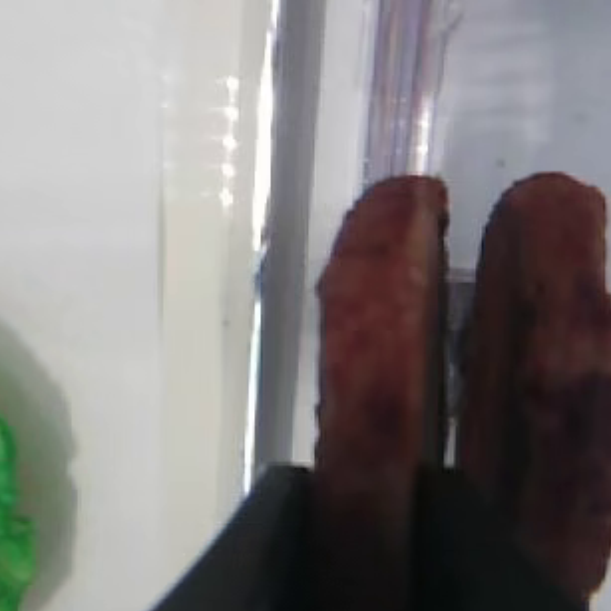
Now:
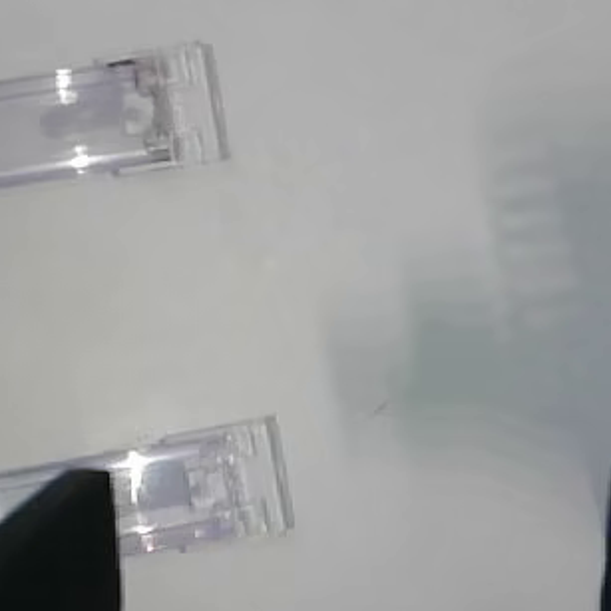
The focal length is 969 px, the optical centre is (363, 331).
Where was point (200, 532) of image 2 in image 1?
out of view
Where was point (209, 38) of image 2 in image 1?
out of view
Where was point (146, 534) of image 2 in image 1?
out of view
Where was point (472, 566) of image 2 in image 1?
out of view
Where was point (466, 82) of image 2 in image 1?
out of view
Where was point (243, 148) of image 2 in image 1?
out of view
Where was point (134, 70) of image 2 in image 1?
out of view
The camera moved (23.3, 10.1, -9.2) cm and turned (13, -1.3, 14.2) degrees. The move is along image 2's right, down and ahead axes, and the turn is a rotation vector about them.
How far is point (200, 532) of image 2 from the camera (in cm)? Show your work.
In image 1: out of view, so can't triangulate
Depth by eye ~ 32.3 cm
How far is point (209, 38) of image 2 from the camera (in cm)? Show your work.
In image 1: out of view, so can't triangulate
Depth by eye ~ 31.7 cm
